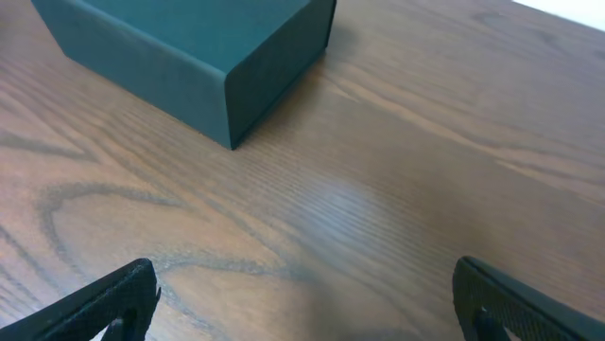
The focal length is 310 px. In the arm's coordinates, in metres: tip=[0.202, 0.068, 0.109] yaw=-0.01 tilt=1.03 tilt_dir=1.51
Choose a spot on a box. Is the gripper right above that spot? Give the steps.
Box: pixel (161, 80)
Going straight down, the gripper lands at: (281, 331)
Gap right in the picture ≈ -0.104 m
Gap up in the picture ≈ 0.164 m
Picture right, in the arm's axes = (cos(yaw), sin(yaw)) = (cos(-0.01), sin(-0.01)) = (1.000, -0.010)
Picture up, in the arm's axes = (-sin(yaw), cos(yaw)) = (0.010, 1.000)
Move = gap right × picture right + gap up × picture up = -0.104 × (1.000, -0.010) + 0.164 × (0.010, 1.000) = (-0.102, 0.165) m
Target = tip + move = (0.202, 0.068) + (-0.102, 0.165) = (0.100, 0.233) m
Length of the move = √((-0.102)² + 0.165²) = 0.194 m
Lined up (within 0.02 m)? 0.194 ≥ 0.02, so no
